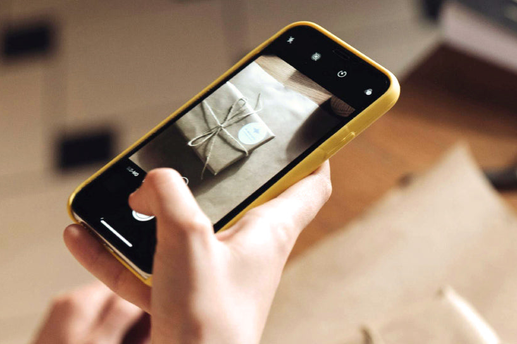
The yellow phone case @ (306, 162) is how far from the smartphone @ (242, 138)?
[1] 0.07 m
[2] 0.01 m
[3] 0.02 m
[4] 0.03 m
4

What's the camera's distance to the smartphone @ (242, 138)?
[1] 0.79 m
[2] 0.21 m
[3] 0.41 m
3

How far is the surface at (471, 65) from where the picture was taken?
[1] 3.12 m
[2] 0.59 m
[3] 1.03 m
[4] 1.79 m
2

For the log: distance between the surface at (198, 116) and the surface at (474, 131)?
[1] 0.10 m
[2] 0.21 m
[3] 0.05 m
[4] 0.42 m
2

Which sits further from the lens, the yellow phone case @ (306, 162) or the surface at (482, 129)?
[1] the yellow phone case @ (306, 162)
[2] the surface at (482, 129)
2

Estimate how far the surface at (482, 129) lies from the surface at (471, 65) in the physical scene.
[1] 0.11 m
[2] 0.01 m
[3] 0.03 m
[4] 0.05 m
4

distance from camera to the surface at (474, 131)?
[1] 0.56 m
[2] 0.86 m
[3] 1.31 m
1

